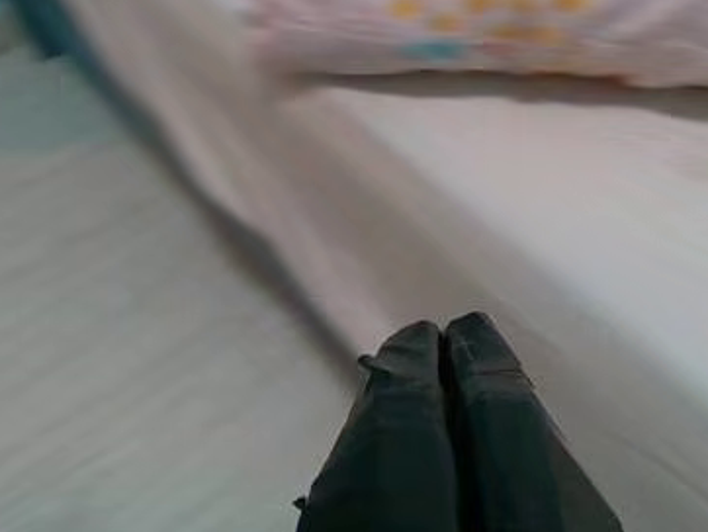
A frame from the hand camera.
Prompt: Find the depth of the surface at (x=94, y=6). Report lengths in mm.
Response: 797

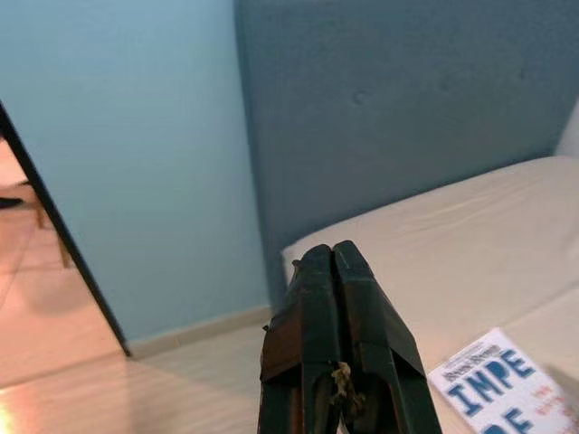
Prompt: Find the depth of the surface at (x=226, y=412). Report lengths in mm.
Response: 934

